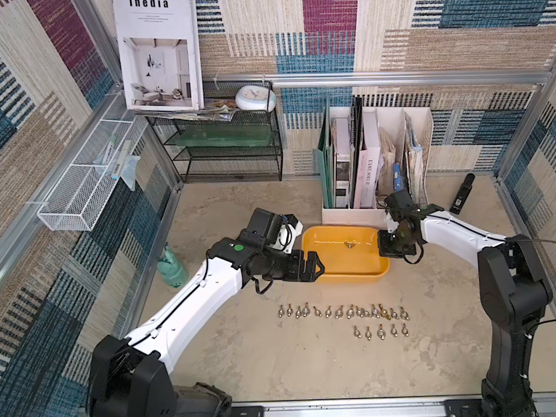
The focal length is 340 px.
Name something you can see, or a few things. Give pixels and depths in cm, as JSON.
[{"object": "yellow oval storage tray", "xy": [349, 250], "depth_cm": 103.5}, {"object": "blue booklet", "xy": [397, 168], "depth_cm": 101.4}, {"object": "black wire mesh shelf", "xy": [246, 146], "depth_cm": 94.7}, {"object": "white perforated file organizer", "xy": [378, 153], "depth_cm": 94.4}, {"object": "white pink book", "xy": [367, 161], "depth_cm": 96.8}, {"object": "black stapler", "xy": [464, 192], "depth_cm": 113.8}]
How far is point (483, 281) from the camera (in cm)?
55.4
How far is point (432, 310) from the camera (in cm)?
92.7
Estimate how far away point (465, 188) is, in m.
1.139
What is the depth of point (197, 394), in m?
0.589
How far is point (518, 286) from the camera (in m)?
0.549
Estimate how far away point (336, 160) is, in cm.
94.3
